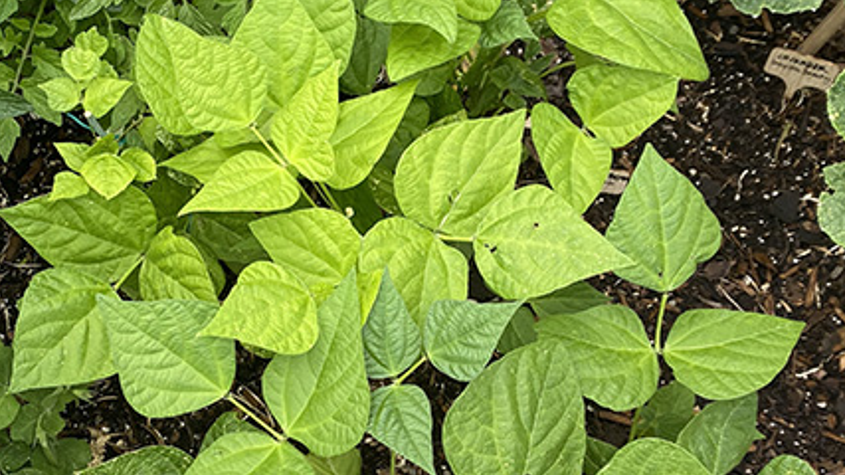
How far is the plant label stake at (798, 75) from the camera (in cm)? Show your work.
Endpoints: (764, 63), (832, 84)
Physical span ≈ 8.8 cm
Apparent span = √((832 − 764)² + (84 − 63)²) = 71 px
Focal length ≈ 1240 px
Depth = focal length × physical span ÷ apparent span = 1240 × 8.8 ÷ 71 = 153.7 cm
